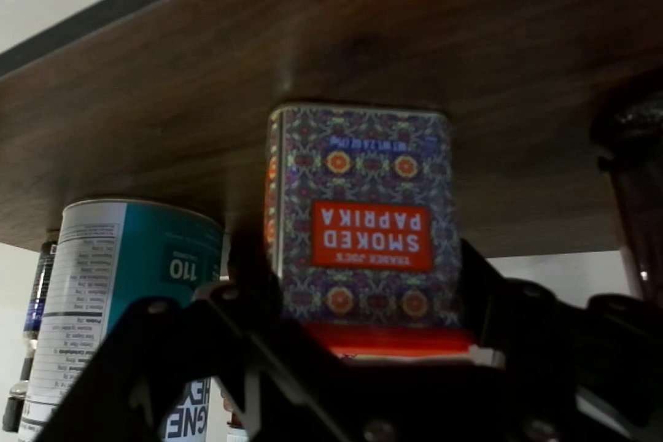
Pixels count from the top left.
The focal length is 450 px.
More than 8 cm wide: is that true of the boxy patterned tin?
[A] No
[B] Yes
A
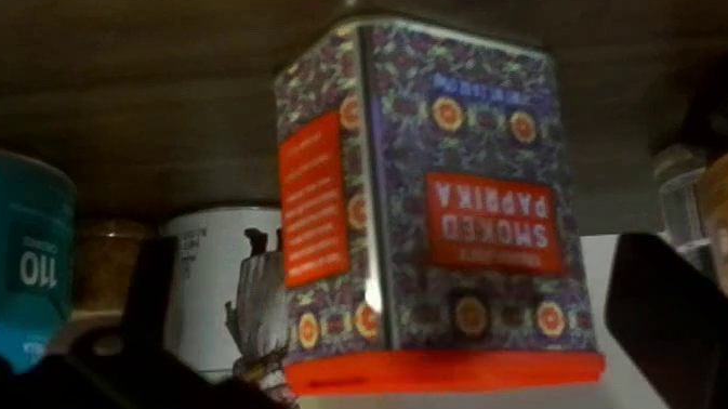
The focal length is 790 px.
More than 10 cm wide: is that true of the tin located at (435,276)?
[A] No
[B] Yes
A
